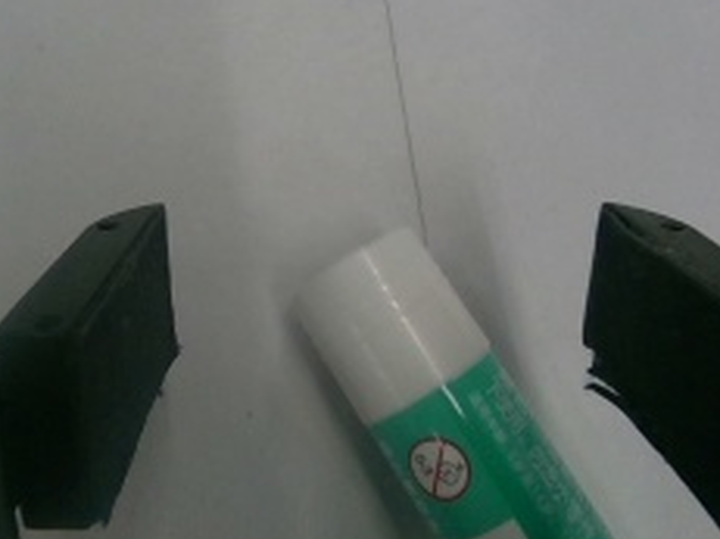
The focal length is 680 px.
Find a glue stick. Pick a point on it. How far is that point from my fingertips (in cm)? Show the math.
Where the fingertips would meet: at (373, 250), depth ≈ 11.2 cm
Glue stick: at (400, 344), depth ≈ 10.5 cm
Forward = object depth − fingertip depth = 10.5 − 11.2 = -0.7 cm
Right of the fingertips ≈ 0.4 cm
Down from the fingertips ≈ 1.4 cm
Total distance = √(forward² + right² + down²) = √((-0.7)² + 0.4² + 1.4²) = 1.6 cm
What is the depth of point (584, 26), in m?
0.15
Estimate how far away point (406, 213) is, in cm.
13.6
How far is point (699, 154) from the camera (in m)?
0.14
